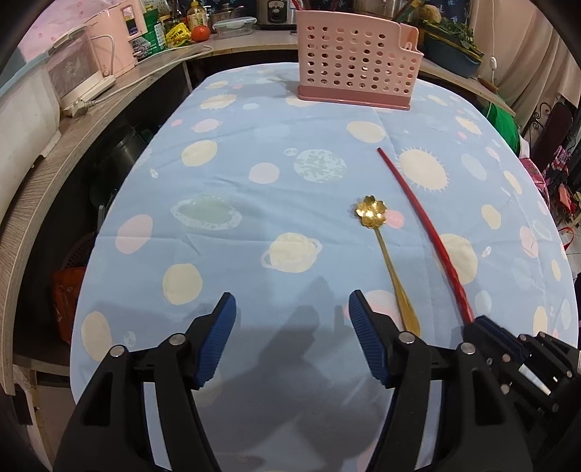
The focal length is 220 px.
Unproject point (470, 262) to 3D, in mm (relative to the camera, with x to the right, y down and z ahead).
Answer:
(165, 25, 156)

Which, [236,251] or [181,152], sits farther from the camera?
[181,152]

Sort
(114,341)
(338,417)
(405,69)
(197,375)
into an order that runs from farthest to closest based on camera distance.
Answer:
1. (405,69)
2. (114,341)
3. (338,417)
4. (197,375)

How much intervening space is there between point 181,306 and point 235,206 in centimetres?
9.6

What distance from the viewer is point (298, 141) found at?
236 mm

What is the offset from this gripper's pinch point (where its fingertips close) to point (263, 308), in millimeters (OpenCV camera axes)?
(-19, 15, 17)

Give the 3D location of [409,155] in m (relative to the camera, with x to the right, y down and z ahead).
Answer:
(0.138, -0.093, 0.223)

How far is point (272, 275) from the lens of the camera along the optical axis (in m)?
0.159

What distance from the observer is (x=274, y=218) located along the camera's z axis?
0.604 ft

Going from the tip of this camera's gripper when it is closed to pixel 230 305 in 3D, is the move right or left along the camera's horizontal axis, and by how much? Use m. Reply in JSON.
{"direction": "left", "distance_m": 0.032}

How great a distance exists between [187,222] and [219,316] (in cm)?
11.9

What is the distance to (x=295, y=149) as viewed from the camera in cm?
22.8

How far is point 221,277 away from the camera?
6.25 inches

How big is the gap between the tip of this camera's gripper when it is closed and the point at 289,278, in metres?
0.028

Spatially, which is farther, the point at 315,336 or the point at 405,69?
the point at 405,69

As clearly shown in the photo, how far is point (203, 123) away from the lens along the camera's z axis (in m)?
0.269

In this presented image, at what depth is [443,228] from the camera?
0.175 metres

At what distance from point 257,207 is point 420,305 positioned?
156 mm

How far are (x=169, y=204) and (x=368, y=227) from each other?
0.186m

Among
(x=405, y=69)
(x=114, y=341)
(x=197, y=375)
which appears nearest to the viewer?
(x=197, y=375)

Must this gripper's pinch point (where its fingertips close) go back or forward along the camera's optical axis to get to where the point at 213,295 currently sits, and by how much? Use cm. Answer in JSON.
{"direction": "forward", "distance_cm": 2.1}

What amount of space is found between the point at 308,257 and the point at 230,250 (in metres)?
0.061

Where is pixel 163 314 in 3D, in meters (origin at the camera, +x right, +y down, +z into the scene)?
(-0.098, 0.060, 0.143)

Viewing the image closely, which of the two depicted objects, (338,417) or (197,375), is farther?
(338,417)

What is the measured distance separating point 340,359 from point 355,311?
4.7cm

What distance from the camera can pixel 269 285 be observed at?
155 millimetres

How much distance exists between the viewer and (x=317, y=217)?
0.184 metres
